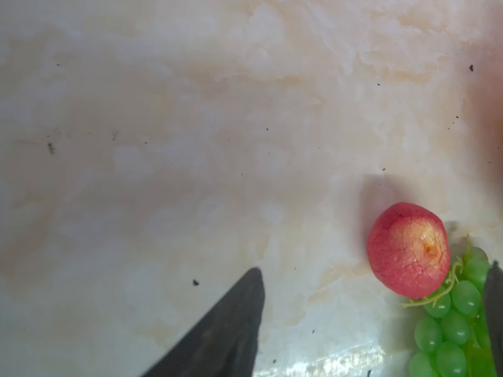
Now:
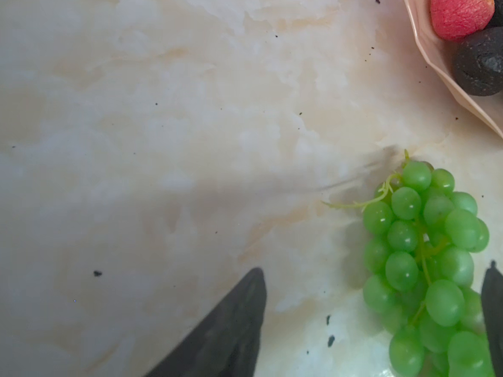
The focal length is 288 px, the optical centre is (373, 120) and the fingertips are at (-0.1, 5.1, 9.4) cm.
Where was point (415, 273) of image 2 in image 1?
[463, 371]
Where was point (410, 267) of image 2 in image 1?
[460, 364]
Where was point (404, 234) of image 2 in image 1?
[458, 327]
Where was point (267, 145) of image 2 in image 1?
[351, 193]
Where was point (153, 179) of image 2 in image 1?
[252, 204]
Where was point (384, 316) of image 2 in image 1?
out of view
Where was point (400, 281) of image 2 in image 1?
[448, 374]
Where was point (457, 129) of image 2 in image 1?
out of view
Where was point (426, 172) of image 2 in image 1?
[486, 271]
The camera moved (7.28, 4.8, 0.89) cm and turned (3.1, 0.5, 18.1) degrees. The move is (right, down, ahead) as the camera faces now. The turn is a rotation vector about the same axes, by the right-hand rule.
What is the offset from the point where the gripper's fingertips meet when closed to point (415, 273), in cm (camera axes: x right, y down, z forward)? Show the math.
In image 1: (463, 371)
Lens distortion: small
Corrected for the turn = (463, 371) rotated by (-3.1, -0.5, -18.1) degrees = (544, 356)
Disparity in x = 544 - 415 = 129 px
Pixels from centre = 544 - 373 = 171 px
Depth = (focal length * move right - pixels from centre * move ahead) / disparity = (288 * 7.28 - 171 * 0.89) / 129 = (2096.64 - 152.19) / 129 = 1944.45 / 129 = 15.1 cm
Right of the camera: about 2.2 cm
Down from the camera: about 7.5 cm
From the fingertips = (right, down, depth) - fingertips = (2.2, 7.5, 15.1) - (-0.1, 5.1, 9.4) = (2.3, 2.4, 5.7) cm
Between the fingers? no
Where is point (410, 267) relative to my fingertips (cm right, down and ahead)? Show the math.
In image 1: (460, 364)
Lens distortion: small
Corrected for the turn = (460, 364) rotated by (-3.1, -0.5, -18.1) degrees = (538, 350)
Disparity in x = 538 - 410 = 128 px
Pixels from centre = 538 - 373 = 165 px
Depth = (focal length * move right - pixels from centre * move ahead) / disparity = (288 * 7.28 - 165 * 0.89) / 128 = (2096.64 - 146.85) / 128 = 1949.79 / 128 = 15.2 cm
Right of the camera: about 2.0 cm
Down from the camera: about 7.3 cm
From the fingertips = (right, down, depth) - fingertips = (2.0, 7.3, 15.2) - (-0.1, 5.1, 9.4) = (2.1, 2.2, 5.8) cm
Between the fingers? no
